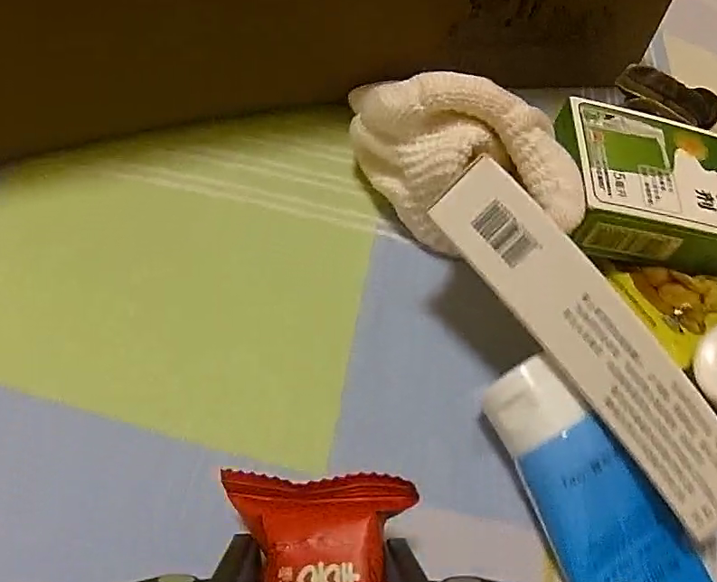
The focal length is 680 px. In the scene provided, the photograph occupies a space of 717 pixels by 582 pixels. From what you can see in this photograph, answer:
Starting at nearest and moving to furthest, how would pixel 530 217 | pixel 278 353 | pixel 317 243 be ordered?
1. pixel 530 217
2. pixel 278 353
3. pixel 317 243

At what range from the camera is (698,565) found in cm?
17.5

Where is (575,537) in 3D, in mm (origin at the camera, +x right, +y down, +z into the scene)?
(62, 67, 173)

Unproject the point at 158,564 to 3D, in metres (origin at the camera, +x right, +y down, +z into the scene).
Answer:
(-0.054, 0.073, 0.165)

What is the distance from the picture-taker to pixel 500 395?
0.19 metres

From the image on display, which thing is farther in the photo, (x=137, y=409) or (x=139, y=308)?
(x=139, y=308)

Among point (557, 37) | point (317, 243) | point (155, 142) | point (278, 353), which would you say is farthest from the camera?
point (557, 37)

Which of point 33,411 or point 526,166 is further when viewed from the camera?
point 526,166

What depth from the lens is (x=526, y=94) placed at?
322 millimetres

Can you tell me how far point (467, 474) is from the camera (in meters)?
0.20

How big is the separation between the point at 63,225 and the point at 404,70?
0.16m

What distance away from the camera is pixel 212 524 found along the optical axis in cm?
17.5

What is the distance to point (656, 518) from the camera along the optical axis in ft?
0.59

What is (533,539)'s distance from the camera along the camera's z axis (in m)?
0.19

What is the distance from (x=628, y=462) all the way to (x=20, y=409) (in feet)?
0.60

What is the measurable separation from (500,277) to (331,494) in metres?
0.08

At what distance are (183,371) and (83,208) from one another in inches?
3.28

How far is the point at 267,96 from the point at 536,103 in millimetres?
133

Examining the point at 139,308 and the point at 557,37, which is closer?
the point at 139,308

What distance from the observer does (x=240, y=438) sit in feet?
0.63

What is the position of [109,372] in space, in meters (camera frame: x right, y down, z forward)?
(-0.077, 0.024, 0.199)

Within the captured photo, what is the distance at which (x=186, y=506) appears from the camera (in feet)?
0.58
